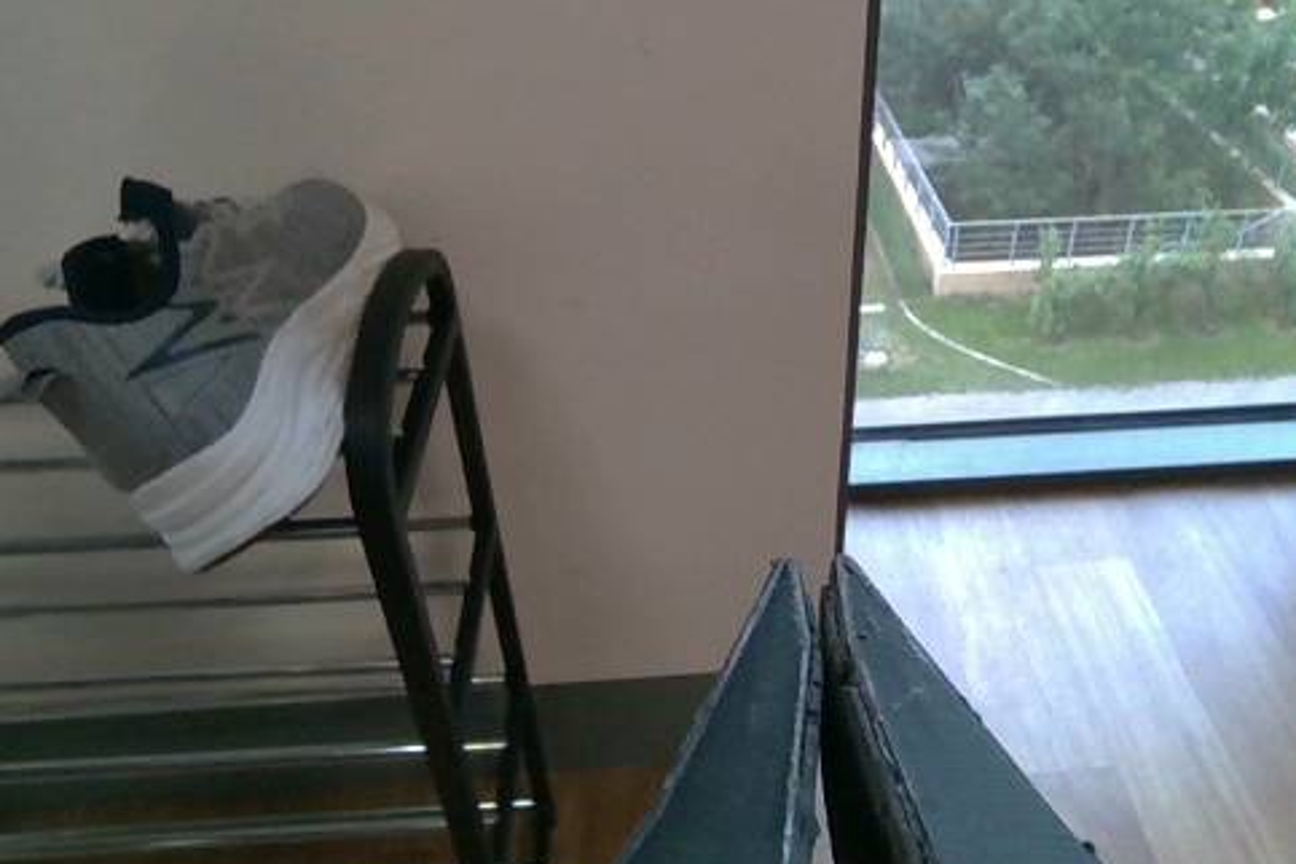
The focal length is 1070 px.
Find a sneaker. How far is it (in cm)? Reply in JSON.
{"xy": [189, 363], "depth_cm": 39.5}
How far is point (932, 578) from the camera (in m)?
1.08
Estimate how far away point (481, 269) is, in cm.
60.6
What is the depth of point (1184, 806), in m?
0.88
